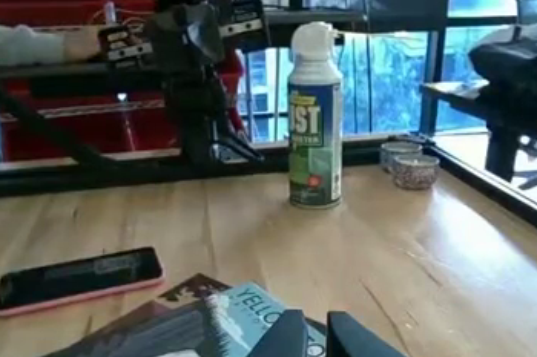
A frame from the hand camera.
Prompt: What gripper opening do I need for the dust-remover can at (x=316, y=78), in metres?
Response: 0.062 metres

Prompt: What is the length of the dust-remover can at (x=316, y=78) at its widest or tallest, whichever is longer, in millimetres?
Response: 213 millimetres

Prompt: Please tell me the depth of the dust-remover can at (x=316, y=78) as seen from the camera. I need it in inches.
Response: 22.2 inches

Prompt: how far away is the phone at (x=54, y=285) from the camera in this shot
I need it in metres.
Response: 0.469 metres

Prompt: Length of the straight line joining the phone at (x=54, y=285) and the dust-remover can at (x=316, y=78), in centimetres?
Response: 35.7 centimetres

